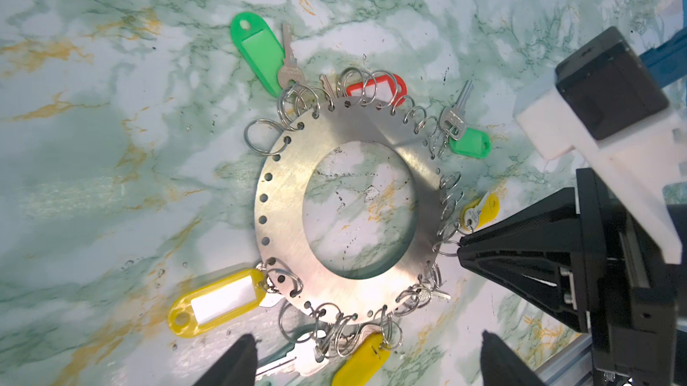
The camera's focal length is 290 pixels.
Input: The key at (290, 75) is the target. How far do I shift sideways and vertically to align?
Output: 4.4 centimetres to the left, 6.4 centimetres up.
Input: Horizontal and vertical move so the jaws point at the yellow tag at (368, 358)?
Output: 0.2 centimetres to the right, 10.1 centimetres down.
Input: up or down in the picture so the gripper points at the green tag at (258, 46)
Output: Up.
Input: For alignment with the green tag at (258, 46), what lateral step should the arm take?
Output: 5.9 centimetres to the left.
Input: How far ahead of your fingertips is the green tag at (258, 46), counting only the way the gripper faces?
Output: Approx. 11.8 centimetres.
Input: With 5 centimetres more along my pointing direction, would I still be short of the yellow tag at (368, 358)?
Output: Yes.
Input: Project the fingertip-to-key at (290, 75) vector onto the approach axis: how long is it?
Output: Approx. 12.2 centimetres.
